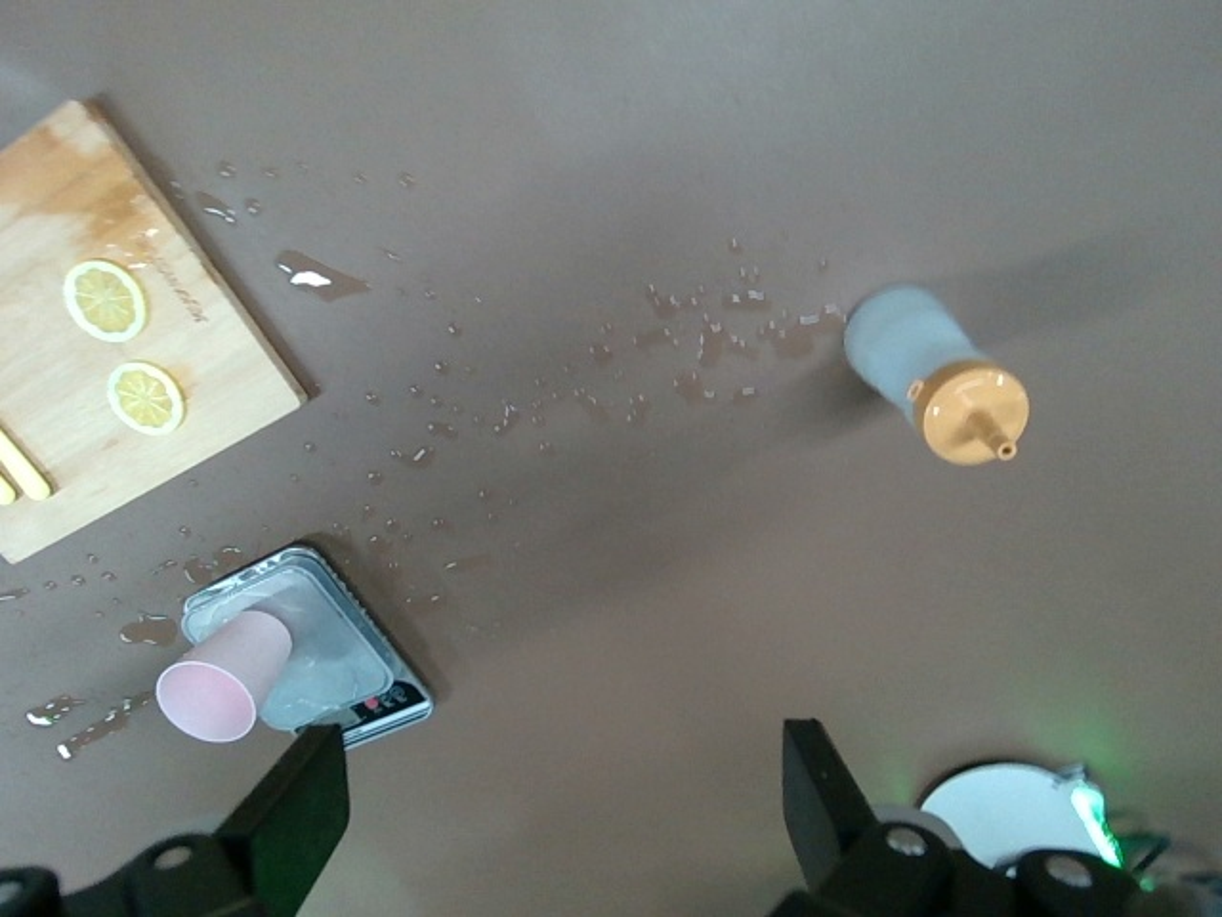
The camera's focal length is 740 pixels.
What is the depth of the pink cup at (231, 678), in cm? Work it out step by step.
Real span ~ 6.7 cm
Opposite edges: (203, 642), (256, 709)
Apparent span = sqrt((256 - 203)**2 + (709 - 642)**2) = 85 px
Depth = focal length * real span / apparent span = 740 * 6.7 / 85 = 58.3 cm
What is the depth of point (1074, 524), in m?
0.578
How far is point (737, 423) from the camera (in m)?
0.560
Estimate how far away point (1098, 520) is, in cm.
57.5
